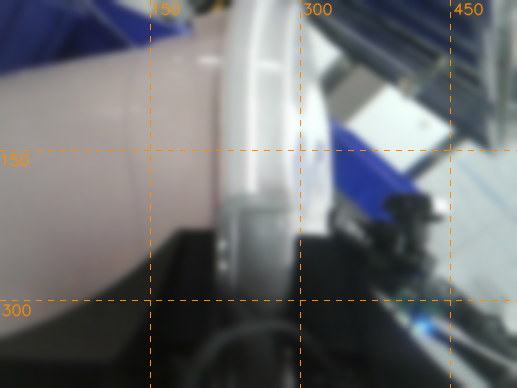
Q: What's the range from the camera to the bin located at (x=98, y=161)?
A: 14.1 cm
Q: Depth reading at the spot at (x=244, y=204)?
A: 10.7 cm
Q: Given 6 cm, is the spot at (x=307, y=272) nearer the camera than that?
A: no
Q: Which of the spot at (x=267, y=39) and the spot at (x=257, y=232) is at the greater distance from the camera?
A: the spot at (x=267, y=39)
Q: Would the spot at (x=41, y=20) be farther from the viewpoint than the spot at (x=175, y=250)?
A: yes
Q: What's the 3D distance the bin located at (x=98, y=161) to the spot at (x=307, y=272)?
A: 8.6 cm
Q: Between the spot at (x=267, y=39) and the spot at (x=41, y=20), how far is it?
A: 59.0 cm
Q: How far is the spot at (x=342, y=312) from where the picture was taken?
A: 8.2 cm
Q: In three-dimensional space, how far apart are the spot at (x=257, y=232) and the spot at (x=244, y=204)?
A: 0.9 cm
